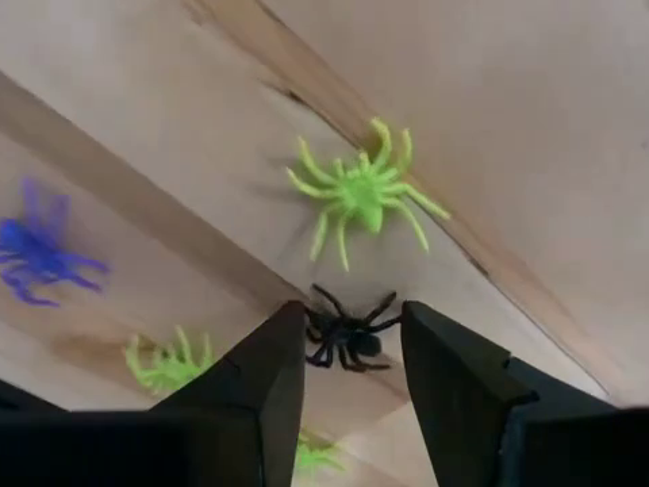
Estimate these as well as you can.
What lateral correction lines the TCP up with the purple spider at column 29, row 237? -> Left by 3.1 inches
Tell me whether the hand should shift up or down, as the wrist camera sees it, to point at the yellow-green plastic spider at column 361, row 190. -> Up
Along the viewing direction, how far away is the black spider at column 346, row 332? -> Approx. 4.6 inches
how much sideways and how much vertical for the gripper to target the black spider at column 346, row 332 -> Left by 0.1 inches, then down by 0.3 inches
